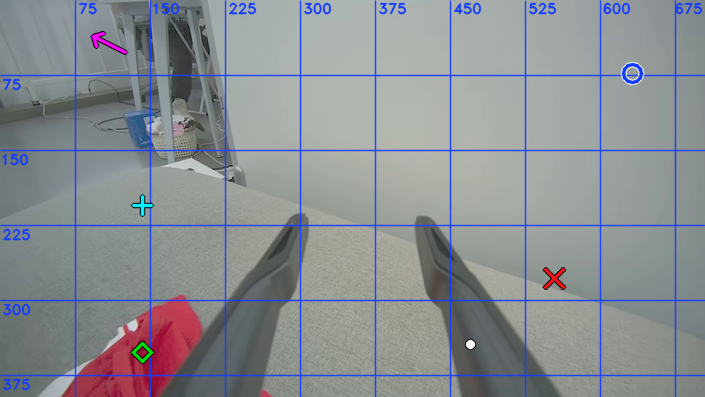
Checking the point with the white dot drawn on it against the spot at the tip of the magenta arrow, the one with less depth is the point with the white dot drawn on it.
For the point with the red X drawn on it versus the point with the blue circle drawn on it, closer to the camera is the point with the blue circle drawn on it.
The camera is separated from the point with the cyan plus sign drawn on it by 17.9in.
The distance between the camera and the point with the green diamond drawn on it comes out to 8.2in.
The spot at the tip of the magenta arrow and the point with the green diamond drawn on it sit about 134.4in from each other.
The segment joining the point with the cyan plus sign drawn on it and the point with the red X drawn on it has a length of 29.8in.
